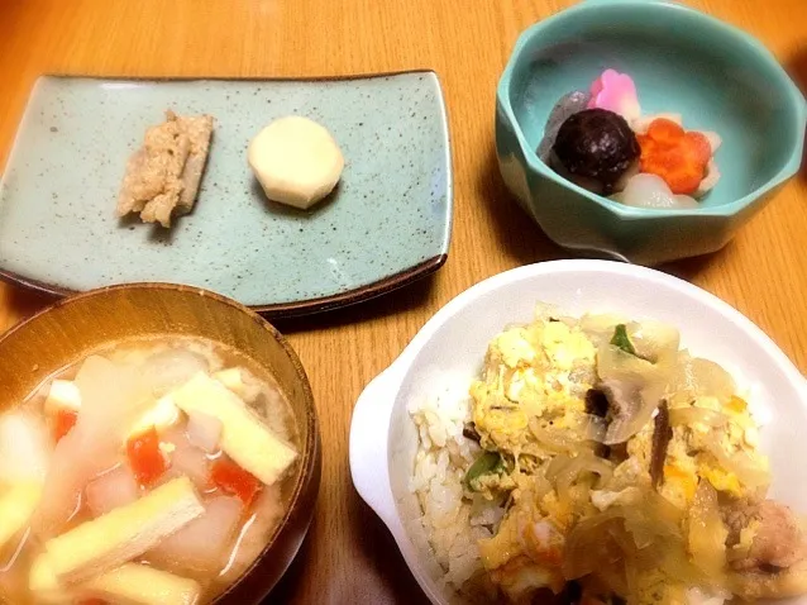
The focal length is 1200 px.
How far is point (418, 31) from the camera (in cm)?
57.4
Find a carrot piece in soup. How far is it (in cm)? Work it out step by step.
Pixel: (146, 457)
Endpoints: (143, 433), (148, 486)
Apparent size = √((148 - 143)² + (486 - 433)²) = 53 px
Actual size ≈ 1.8 cm
Distance = focal length · actual size / apparent size = 1200 · 1.8 / 53 = 40.8 cm
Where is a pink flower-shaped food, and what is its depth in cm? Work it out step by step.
Pixel: (615, 95)
Endpoints: (595, 80), (640, 113)
Apparent size = √((640 - 595)² + (113 - 80)²) = 56 px
Actual size ≈ 2.4 cm
Distance = focal length · actual size / apparent size = 1200 · 2.4 / 56 = 51.4 cm
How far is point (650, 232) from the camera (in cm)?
44.3
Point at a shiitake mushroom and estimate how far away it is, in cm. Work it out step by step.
Pixel: (595, 149)
Endpoints: (552, 153), (638, 146)
Apparent size = √((638 - 552)² + (153 - 146)²) = 86 px
Actual size ≈ 3.4 cm
Distance = focal length · actual size / apparent size = 1200 · 3.4 / 86 = 47.4 cm
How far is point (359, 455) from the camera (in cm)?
40.1
